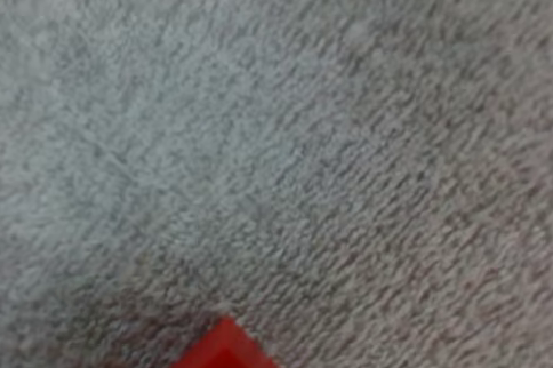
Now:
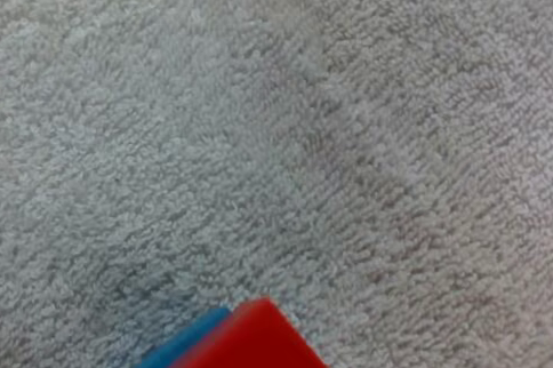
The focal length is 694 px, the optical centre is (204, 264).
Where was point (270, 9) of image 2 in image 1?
out of view
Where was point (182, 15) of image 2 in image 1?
out of view
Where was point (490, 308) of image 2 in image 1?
out of view
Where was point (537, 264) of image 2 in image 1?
out of view
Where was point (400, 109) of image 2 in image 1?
out of view
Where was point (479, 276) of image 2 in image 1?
out of view
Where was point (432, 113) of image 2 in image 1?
out of view
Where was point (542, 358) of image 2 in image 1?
out of view
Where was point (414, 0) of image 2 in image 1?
out of view
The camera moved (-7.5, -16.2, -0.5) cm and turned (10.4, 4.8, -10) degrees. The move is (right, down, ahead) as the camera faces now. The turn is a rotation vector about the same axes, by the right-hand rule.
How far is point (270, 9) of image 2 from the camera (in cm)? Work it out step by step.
In image 1: out of view, so can't triangulate
Depth ~ 18.7 cm
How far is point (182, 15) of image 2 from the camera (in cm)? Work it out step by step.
In image 1: out of view, so can't triangulate
Depth ~ 18.6 cm
